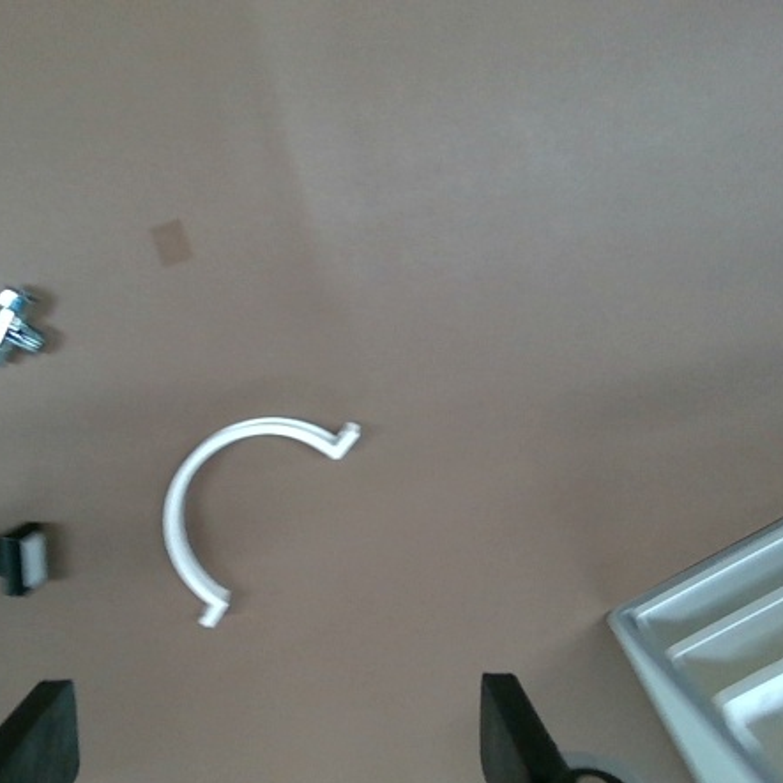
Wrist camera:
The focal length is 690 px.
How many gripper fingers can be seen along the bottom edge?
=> Two dark gripper fingers are visible along the bottom edge.
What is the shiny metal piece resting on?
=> The shiny metal piece is resting on the brownish flat surface.
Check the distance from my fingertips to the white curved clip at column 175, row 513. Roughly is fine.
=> 38 cm.
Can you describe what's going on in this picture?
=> A robot's gripper is looking down at a plain brownish surface with a few items spread across it. There is a white C-shaped piece, a shiny metal fitting and a small black and white block toward the left, and part of a grey tray with compartments or ridges at the lower right. Two dark gripper fingers poke in from the bottom.
